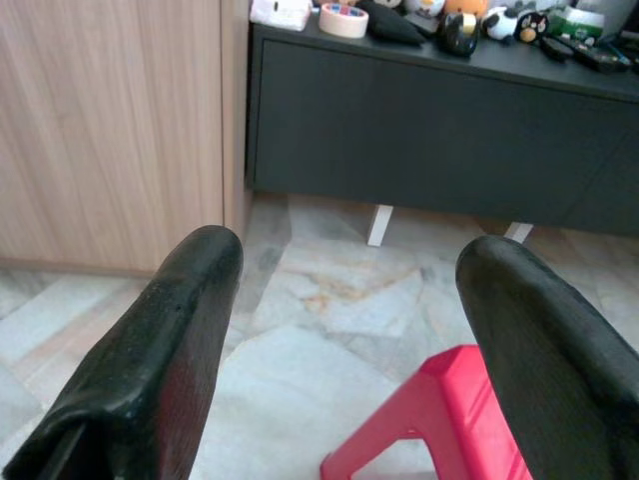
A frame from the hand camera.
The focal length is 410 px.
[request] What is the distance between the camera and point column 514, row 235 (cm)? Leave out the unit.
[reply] 115.6
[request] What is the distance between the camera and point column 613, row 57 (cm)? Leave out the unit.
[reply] 90.3
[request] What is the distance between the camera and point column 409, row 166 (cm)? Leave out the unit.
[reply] 89.8
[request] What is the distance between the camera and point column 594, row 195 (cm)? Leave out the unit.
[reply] 95.1
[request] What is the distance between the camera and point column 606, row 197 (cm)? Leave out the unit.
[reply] 95.6
